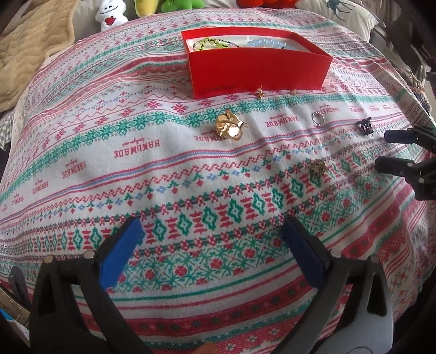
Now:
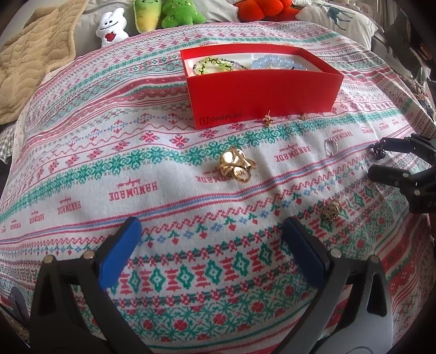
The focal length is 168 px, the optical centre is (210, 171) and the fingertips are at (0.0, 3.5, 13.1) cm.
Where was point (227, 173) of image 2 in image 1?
[222, 133]
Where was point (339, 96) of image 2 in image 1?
[330, 78]
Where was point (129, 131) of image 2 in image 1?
[133, 100]
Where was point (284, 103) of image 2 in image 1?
[276, 79]
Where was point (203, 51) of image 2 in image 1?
[203, 33]
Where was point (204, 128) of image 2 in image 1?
[202, 98]
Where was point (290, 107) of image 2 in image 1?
[280, 83]
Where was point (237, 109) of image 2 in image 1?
[232, 82]
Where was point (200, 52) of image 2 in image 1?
[199, 33]
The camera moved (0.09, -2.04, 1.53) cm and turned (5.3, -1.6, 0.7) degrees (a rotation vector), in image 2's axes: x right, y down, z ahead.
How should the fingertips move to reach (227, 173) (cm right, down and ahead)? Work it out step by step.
Match in image 1: (222, 133)
Lens distortion: small
Without the rotation = (222, 133) rotated by (-5.3, 1.6, -0.7) degrees = (226, 149)
Shift in y = 149 - 173 = -24 px
Pixels from centre = 149 - 171 = -22 px
Depth = (focal length × move down - pixels from centre × move ahead) / shift = (168 × (-2.04) - (-22) × 1.53) / (-24) = (-342.72 - (-33.66)) / (-24) = -309.06 / (-24) = 12.9 cm
Right of the camera = (x - centre x) × depth / focal length = (227 - 210) × 12.9 / 168 = 1.3 cm
Down from the camera = (y - centre y) × depth / focal length = (173 - 171) × 12.9 / 168 = 0.2 cm
From the fingertips = (right, down, depth) - fingertips = (1.3, 0.2, 12.9) - (0.0, 3.5, 13.1) = (1.3, -3.3, -0.2) cm
Is that point where the fingertips would close? no
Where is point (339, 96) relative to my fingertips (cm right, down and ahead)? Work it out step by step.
Match in image 1: (330, 78)
Lens distortion: too large to triangulate
Estimated depth ≈ 18.3 cm
Right of the camera ≈ 19.8 cm
Down from the camera ≈ -11.6 cm
From the fingertips = (right, down, depth) - fingertips = (19.8, -11.6, 18.3) - (0.0, 3.5, 13.1) = (19.8, -15.1, 5.2) cm
Is that point where the fingertips would close? no
